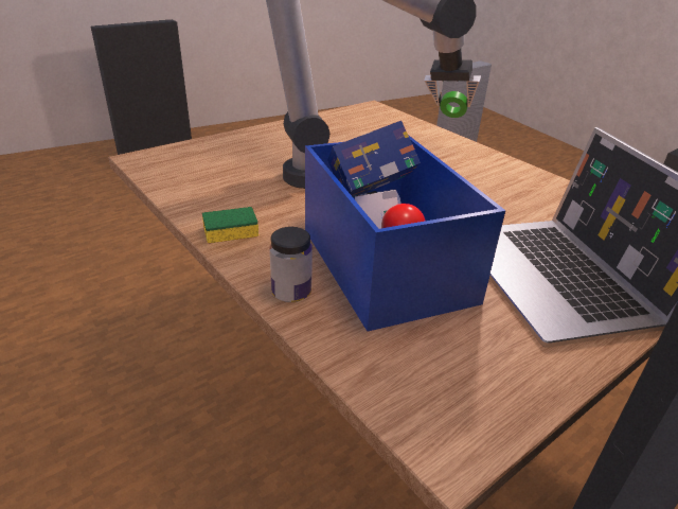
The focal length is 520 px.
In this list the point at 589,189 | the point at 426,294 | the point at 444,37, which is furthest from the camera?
the point at 444,37

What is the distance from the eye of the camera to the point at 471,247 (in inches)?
29.51

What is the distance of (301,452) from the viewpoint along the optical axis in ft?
4.566

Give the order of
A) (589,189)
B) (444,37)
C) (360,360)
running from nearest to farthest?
1. (360,360)
2. (589,189)
3. (444,37)

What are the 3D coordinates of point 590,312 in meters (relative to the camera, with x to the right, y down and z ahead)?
(0.386, 0.089, 0.802)

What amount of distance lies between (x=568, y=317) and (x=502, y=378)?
0.565 ft

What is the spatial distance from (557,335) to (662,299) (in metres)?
0.188

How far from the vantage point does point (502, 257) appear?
0.923m

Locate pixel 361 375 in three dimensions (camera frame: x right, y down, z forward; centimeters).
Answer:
(3.0, 16.1, 69.3)

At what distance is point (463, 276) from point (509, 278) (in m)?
0.136

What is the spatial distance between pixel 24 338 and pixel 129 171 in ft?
2.923

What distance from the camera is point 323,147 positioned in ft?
2.981

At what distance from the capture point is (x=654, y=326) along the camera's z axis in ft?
2.568

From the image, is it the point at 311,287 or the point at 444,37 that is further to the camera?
the point at 444,37

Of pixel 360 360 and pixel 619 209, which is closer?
pixel 360 360

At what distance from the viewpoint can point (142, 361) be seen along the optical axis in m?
1.643

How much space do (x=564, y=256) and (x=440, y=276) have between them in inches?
12.19

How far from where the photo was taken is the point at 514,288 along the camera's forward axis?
0.846 m

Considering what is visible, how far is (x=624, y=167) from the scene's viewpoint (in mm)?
875

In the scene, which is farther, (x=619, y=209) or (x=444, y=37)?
(x=444, y=37)

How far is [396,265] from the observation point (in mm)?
716

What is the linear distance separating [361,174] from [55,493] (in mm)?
1109

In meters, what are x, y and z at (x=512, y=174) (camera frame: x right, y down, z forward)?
(0.413, -0.191, 1.245)
